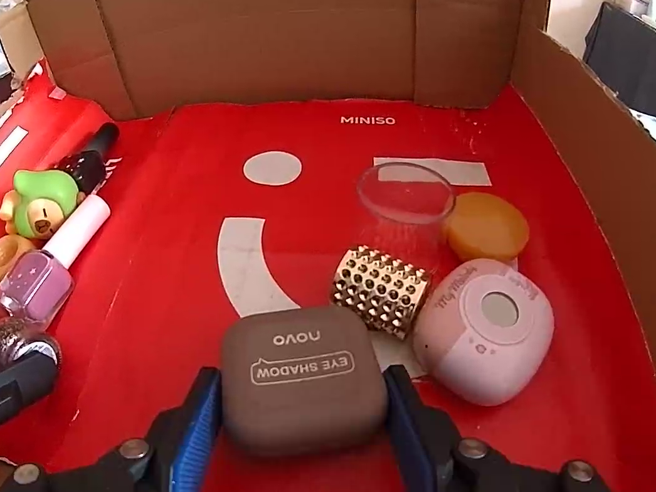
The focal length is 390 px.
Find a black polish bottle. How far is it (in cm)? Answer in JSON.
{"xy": [89, 162], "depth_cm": 20.5}
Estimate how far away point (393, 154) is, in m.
0.21
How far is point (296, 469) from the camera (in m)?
0.11
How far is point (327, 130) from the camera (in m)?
0.23
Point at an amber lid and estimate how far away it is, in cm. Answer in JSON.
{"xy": [488, 225], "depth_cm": 14.3}
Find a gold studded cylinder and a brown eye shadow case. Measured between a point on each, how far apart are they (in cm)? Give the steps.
Gold studded cylinder: at (380, 292), depth ≈ 12.6 cm
Brown eye shadow case: at (303, 376), depth ≈ 10.7 cm
Offset in the image plane ≈ 3.5 cm
Depth offset = 12.6 - 10.7 = 1.9 cm
Distance = sqrt(offset in the image plane^2 + depth offset^2) = sqrt(3.5^2 + 1.9^2) = 4.0 cm
